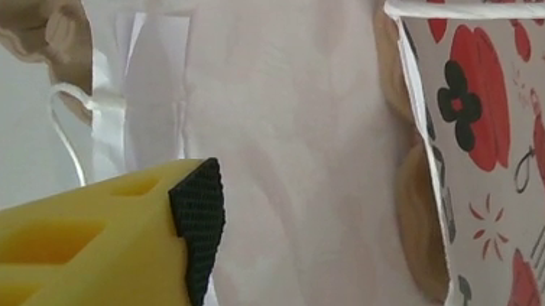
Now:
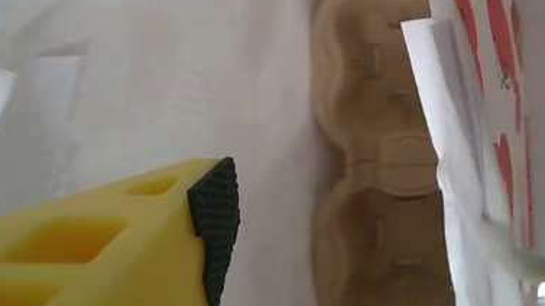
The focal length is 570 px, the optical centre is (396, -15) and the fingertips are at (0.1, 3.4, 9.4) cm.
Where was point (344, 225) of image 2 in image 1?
[422, 189]
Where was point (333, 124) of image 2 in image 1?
[400, 100]
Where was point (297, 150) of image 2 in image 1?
[373, 122]
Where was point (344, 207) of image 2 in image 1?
[419, 172]
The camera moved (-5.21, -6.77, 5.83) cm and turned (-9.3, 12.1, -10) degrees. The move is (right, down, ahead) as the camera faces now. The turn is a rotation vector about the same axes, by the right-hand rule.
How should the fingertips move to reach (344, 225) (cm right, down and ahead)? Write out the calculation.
Same point in image 1: (422, 189)
Lens distortion: small
Without the rotation = (422, 189) rotated by (9.3, -12.1, 10) degrees = (275, 83)
Shift in y = 83 - 225 = -142 px
Pixels from centre = 83 - (-15) = 98 px
Depth = (focal length * move down - pixels from centre * move ahead) / shift = (570 * (-6.77) - 98 * 5.83) / (-142) = (-3858.9 - 571.34) / (-142) = -4430.24 / (-142) = 31.2 cm
Right of the camera ~ -2.8 cm
Down from the camera ~ 13.3 cm
Offset = (right, down, depth) - fingertips = (-2.8, 13.3, 31.2) - (0.1, 3.4, 9.4) = (-2.9, 9.9, 21.8) cm
Between the fingers? no
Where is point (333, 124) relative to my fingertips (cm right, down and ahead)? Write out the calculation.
Same point in image 1: (400, 100)
Lens distortion: small
Without the rotation = (400, 100) rotated by (9.3, -12.1, 10) degrees = (267, -4)
Shift in y = -4 - 124 = -128 px
Pixels from centre = -4 - (-15) = 11 px
Depth = (focal length * move down - pixels from centre * move ahead) / shift = (570 * (-6.77) - 11 * 5.83) / (-128) = (-3858.9 - 64.13) / (-128) = -3923.03 / (-128) = 30.6 cm
Right of the camera = (x - centre x) * depth / focal length = (333 - 396) * 30.6 / 570 = -3.4 cm
Down from the camera = (y - centre y) * depth / focal length = (124 - (-15)) * 30.6 / 570 = 7.5 cm
Offset = (right, down, depth) - fingertips = (-3.4, 7.5, 30.6) - (0.1, 3.4, 9.4) = (-3.5, 4.1, 21.2) cm
Between the fingers? no
